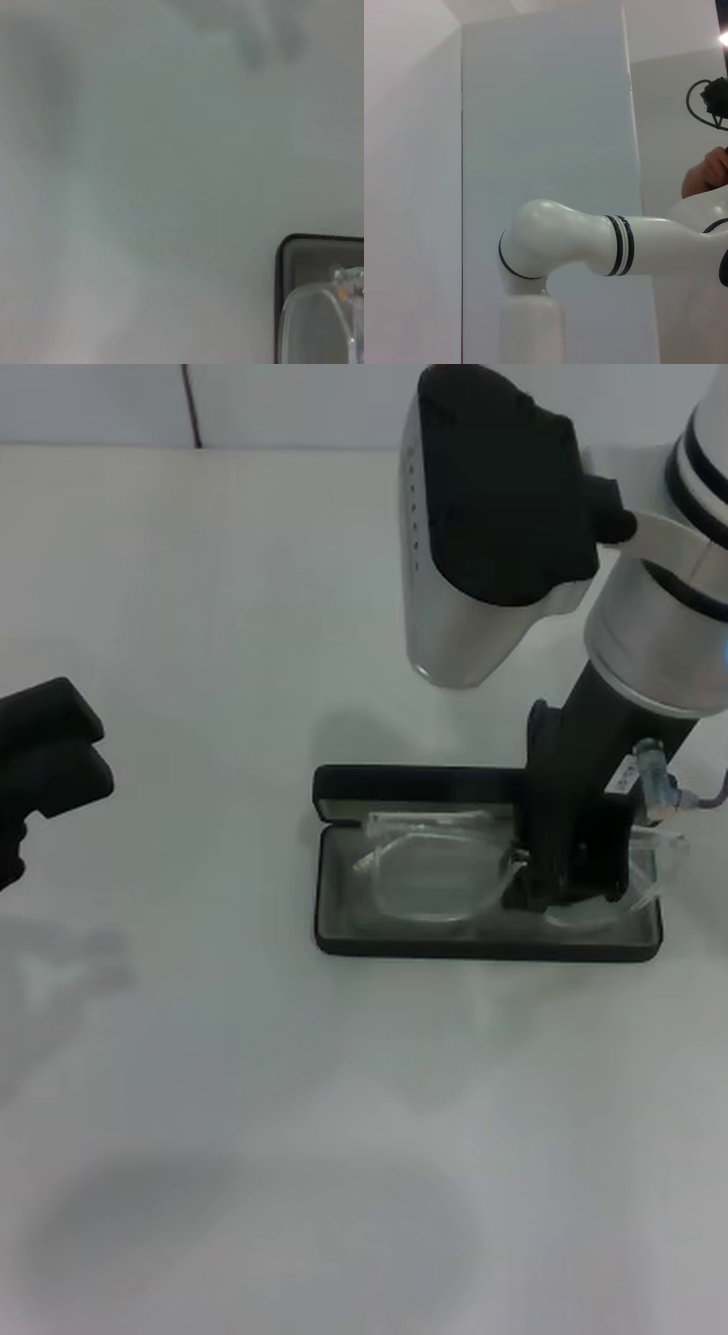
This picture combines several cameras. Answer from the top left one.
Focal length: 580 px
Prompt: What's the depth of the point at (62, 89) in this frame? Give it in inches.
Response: 11.5

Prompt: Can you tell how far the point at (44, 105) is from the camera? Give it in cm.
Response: 29.0

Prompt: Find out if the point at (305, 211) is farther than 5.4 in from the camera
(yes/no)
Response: yes

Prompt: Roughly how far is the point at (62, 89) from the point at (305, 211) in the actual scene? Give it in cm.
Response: 13.4

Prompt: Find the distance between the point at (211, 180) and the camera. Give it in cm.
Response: 28.1

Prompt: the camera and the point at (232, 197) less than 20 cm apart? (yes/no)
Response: no

